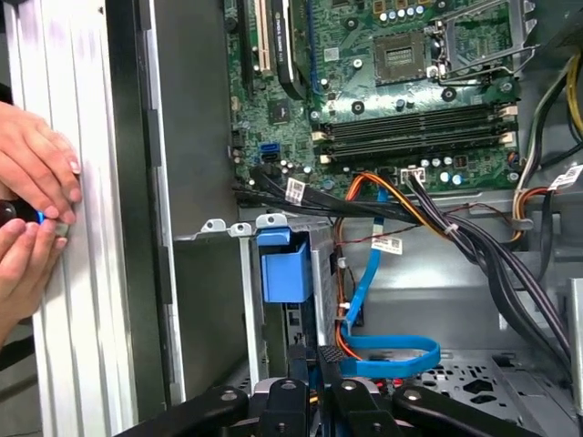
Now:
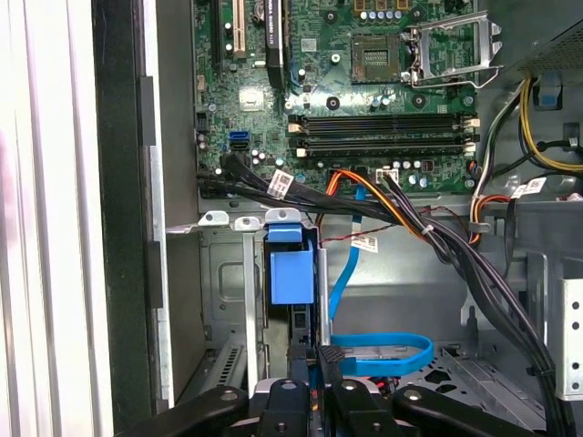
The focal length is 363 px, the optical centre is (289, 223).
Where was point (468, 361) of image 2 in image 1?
[523, 373]
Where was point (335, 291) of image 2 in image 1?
[357, 294]
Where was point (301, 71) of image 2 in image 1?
[323, 81]
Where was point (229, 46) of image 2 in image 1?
[256, 67]
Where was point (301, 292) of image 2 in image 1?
[292, 291]
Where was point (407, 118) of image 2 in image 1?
[435, 114]
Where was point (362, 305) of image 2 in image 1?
[401, 309]
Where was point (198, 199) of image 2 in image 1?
[237, 209]
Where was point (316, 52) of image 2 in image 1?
[339, 60]
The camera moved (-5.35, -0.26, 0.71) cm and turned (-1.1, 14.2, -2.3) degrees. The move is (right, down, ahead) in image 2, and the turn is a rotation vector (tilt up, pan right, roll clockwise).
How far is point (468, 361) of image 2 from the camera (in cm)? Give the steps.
In image 1: (523, 373)
Lens distortion: small
With the camera's turn undone = (523, 373) rotated by (1.1, -14.2, 2.3) degrees = (405, 355)
Shift in x = 405 - 468 = -63 px
Pixels from centre = 405 - 289 = 116 px
Depth = (focal length * move right - pixels from centre * move ahead) / shift = (363 * (-5.35) - 116 * 0.71) / (-63) = (-1942.05 - 82.36) / (-63) = -2024.41 / (-63) = 32.1 cm
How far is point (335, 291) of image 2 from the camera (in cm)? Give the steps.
In image 1: (357, 294)
Lens distortion: small
With the camera's turn undone = (357, 294) rotated by (1.1, -14.2, 2.3) degrees = (263, 287)
Shift in x = 263 - 335 = -72 px
Pixels from centre = 263 - 289 = -26 px
Depth = (focal length * move right - pixels from centre * move ahead) / shift = (363 * (-5.35) - (-26) * 0.71) / (-72) = (-1942.05 - (-18.46)) / (-72) = -1923.59 / (-72) = 26.7 cm
